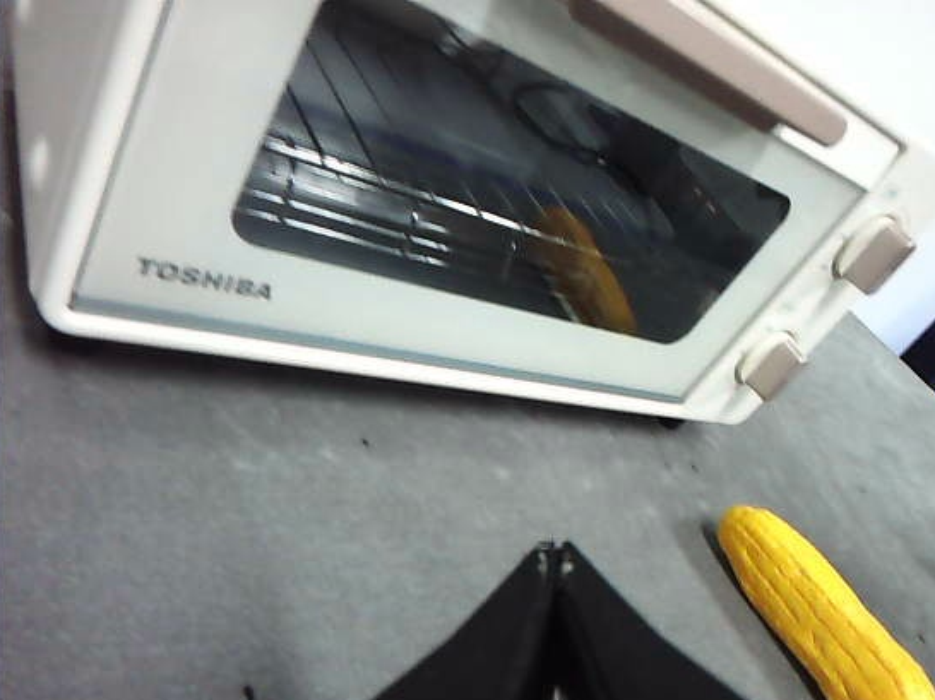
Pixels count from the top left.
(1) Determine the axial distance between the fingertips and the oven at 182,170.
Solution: 12.1 centimeters.
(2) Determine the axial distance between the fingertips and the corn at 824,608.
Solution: 19.6 centimeters.
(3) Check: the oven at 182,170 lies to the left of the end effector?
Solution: Yes.
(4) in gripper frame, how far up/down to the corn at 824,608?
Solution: Down by 13.7 centimeters.
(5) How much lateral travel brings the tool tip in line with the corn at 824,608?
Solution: Right by 12.2 centimeters.
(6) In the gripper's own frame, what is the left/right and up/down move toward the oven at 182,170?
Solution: Left by 10.4 centimeters, up by 5.8 centimeters.
